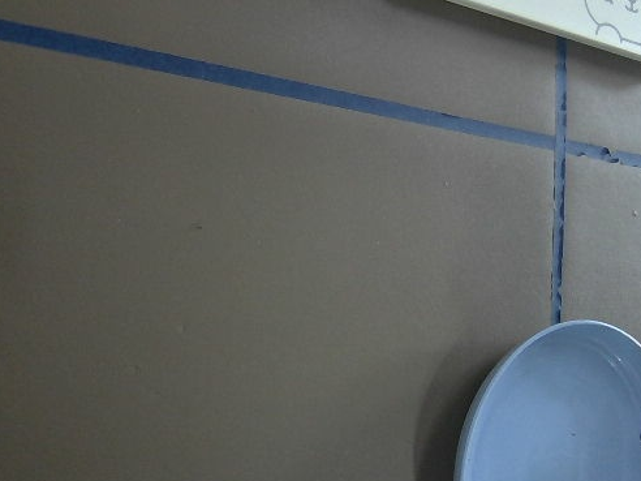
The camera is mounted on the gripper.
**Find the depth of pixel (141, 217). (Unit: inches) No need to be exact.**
The distance between the lens and pixel (141, 217) is 12 in.

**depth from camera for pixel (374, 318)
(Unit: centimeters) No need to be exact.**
The depth of pixel (374, 318) is 36 cm.

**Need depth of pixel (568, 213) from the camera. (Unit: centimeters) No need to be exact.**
Pixel (568, 213) lies at roughly 43 cm from the camera.

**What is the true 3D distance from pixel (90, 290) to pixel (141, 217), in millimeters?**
The distance of pixel (90, 290) from pixel (141, 217) is about 43 mm.

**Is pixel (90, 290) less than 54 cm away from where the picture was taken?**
Yes.

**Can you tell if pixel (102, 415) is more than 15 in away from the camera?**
No.

